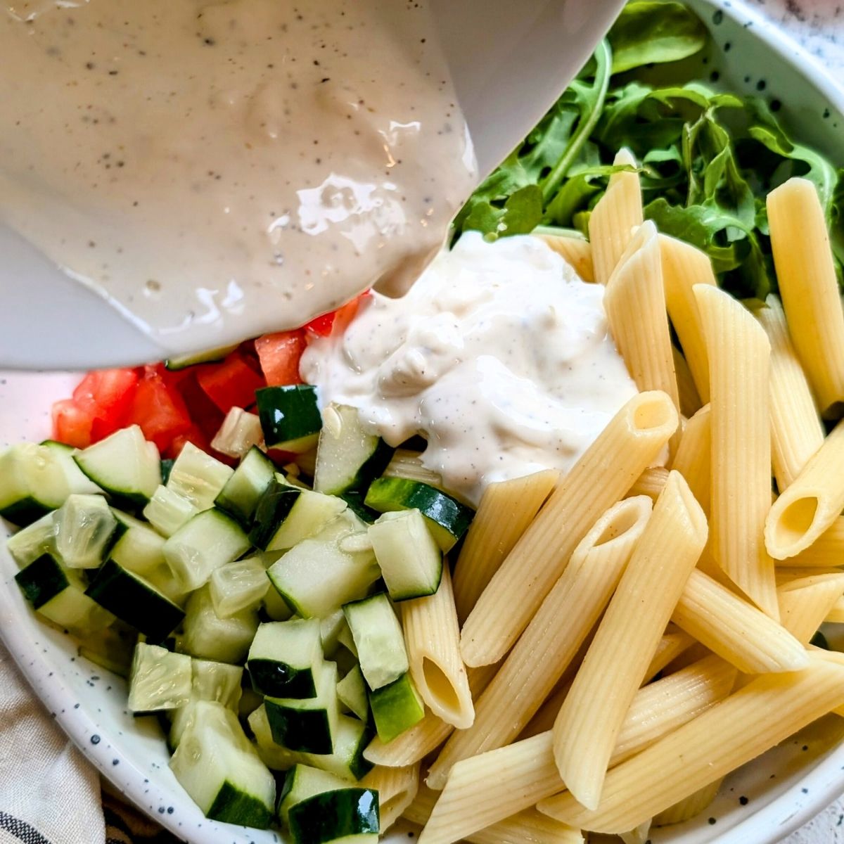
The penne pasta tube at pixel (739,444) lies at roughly 20.8 centimeters from the camera.
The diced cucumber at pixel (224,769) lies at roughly 20.2 centimeters from the camera.
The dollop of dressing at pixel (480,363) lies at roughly 22.7 centimeters from the camera.
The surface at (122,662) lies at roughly 22.4 centimeters from the camera.
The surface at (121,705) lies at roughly 21.5 centimeters from the camera.
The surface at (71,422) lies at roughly 23.9 centimeters from the camera.
